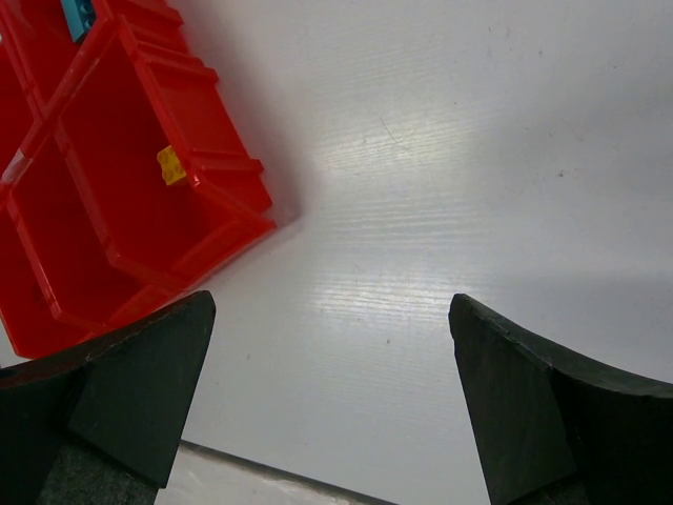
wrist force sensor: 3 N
> distance camera pixel <36, 142>
Answer in millimetres.
355 mm
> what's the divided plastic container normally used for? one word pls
Sorting
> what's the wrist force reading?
3 N
> How far apart, point to point, are pixel <324, 156> and the tray @ <117, 201> in millimetres?
181 mm
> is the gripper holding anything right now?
No, the jaws are open with nothing between them.
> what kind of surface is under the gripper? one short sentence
It's a smooth, pale grey-white surface with a few small marks and specks.
